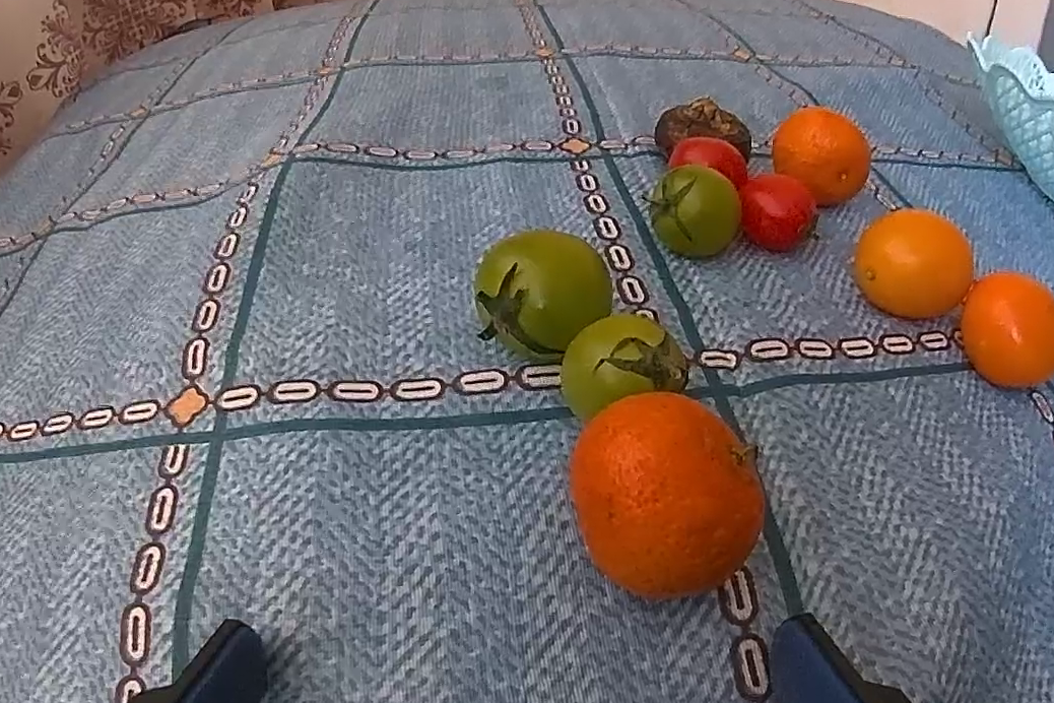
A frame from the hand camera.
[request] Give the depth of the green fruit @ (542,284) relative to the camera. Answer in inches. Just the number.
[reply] 5.6
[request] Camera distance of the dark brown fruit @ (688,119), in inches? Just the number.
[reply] 8.3
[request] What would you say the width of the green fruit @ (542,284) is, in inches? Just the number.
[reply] 1.3
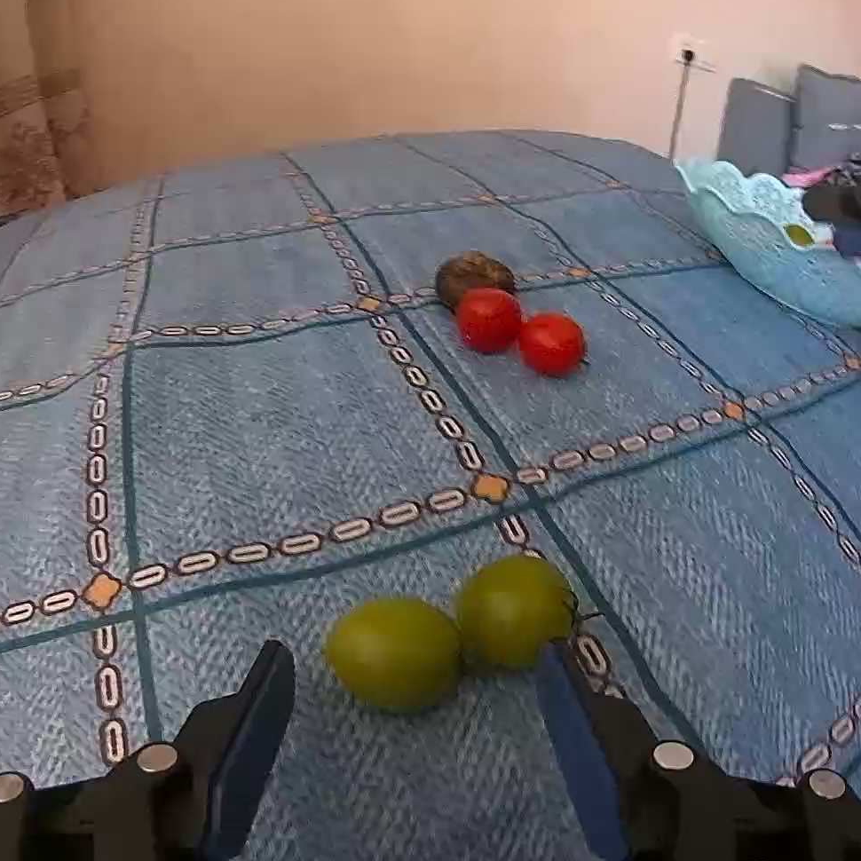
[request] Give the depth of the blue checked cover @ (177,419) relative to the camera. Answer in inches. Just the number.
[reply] 7.5
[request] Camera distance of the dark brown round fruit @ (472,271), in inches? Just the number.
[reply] 9.3
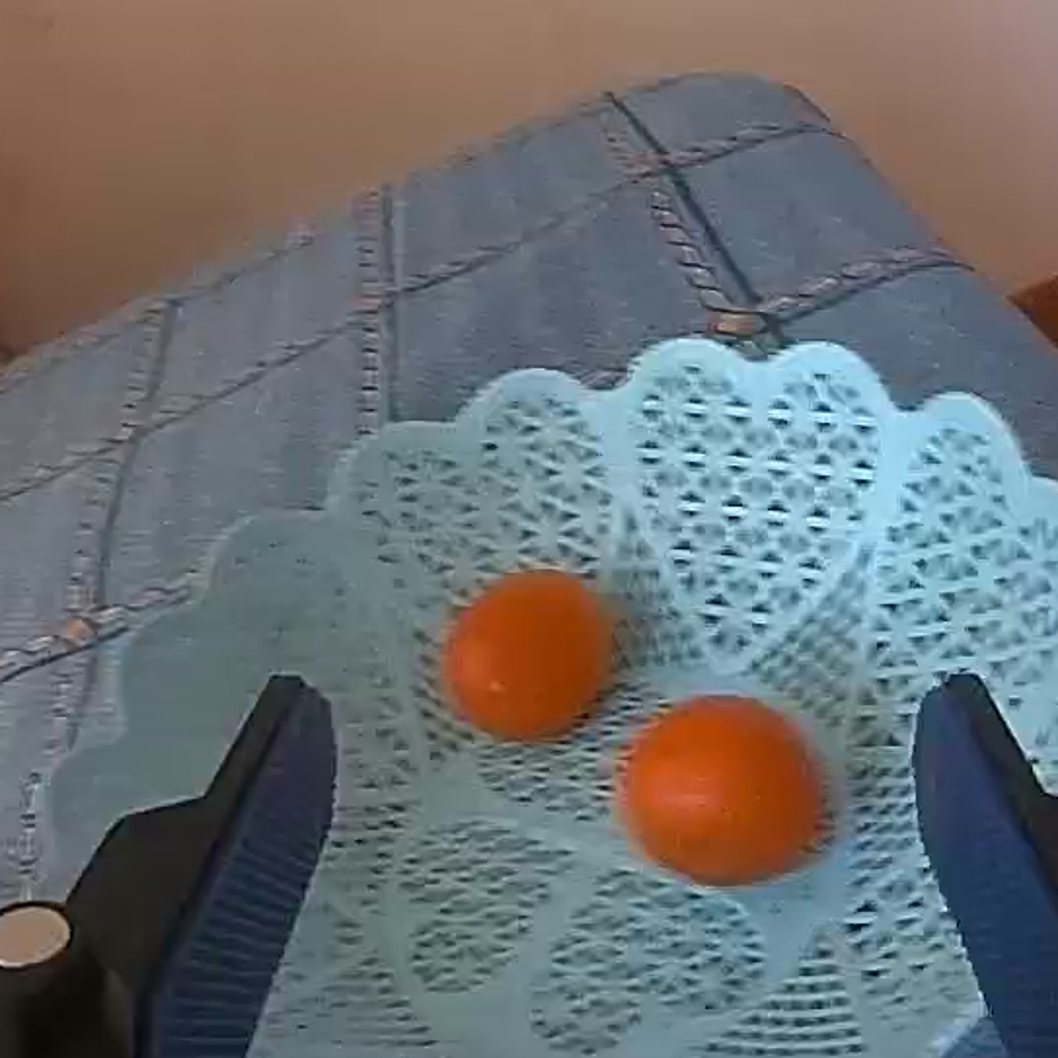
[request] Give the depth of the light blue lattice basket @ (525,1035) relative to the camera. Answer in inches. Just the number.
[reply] 8.2
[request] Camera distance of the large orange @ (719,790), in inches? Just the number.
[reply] 8.1
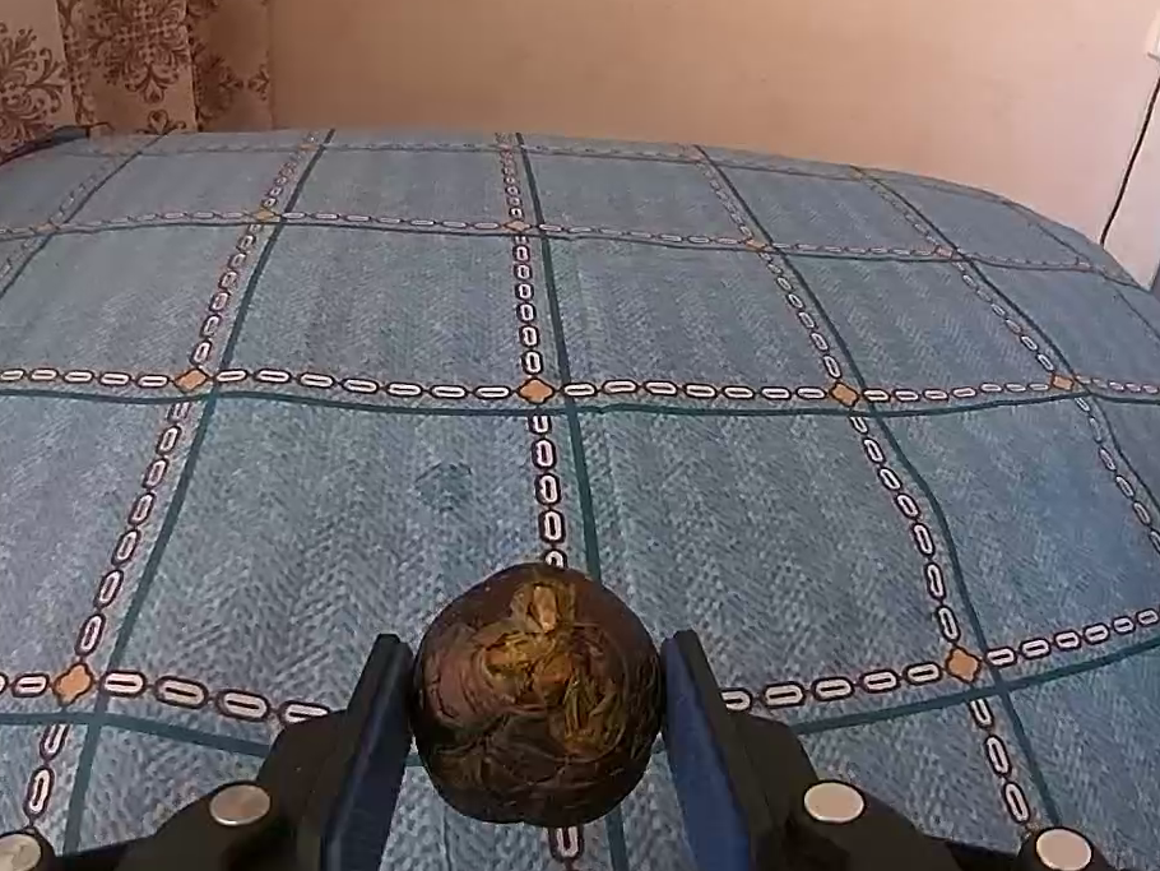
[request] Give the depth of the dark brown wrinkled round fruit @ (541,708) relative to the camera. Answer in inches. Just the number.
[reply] 4.1
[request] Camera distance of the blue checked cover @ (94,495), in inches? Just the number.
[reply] 8.7
